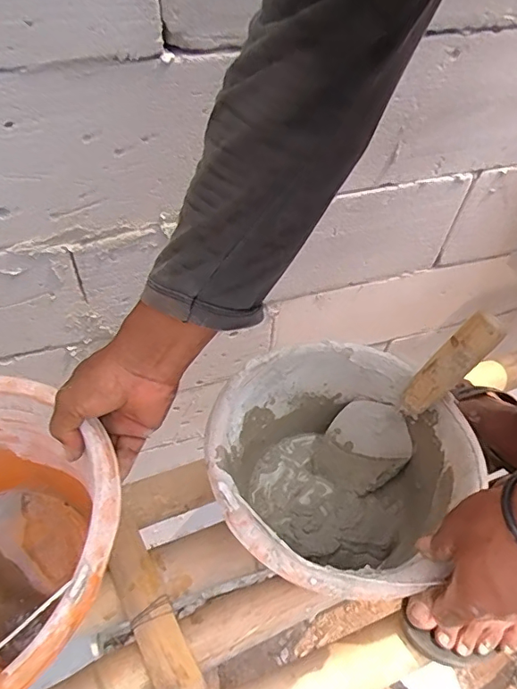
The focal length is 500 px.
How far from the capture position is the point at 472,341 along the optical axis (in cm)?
44.9

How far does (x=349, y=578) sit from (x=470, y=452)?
16.4cm

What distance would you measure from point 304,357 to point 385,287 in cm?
45.1

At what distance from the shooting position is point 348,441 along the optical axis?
568mm

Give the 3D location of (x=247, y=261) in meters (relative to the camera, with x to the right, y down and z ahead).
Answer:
(-0.007, -0.057, 0.348)

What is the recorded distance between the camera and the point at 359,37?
0.852ft

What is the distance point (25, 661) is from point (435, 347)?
1.047 metres

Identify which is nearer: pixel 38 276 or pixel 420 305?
pixel 38 276

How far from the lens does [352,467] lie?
0.563 meters

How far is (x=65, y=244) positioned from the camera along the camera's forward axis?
633mm

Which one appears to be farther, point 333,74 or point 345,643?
point 345,643

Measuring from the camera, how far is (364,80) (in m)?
0.283

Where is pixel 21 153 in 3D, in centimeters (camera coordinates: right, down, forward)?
(-25.0, -20.1, 52.9)

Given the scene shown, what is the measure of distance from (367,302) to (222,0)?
1.963ft

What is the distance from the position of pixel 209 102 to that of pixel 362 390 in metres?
0.360

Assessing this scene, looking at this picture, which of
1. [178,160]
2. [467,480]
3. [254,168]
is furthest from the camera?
[178,160]

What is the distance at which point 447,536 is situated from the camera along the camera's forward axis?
1.185ft

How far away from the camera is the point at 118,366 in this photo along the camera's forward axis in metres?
0.380

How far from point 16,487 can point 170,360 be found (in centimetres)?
27.1

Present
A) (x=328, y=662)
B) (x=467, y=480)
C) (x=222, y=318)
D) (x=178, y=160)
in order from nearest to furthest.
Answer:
1. (x=222, y=318)
2. (x=467, y=480)
3. (x=328, y=662)
4. (x=178, y=160)

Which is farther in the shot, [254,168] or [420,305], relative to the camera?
[420,305]

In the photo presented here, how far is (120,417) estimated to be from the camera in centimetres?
42.1

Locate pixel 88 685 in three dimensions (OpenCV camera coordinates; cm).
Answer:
(-16.1, 32.3, 47.6)
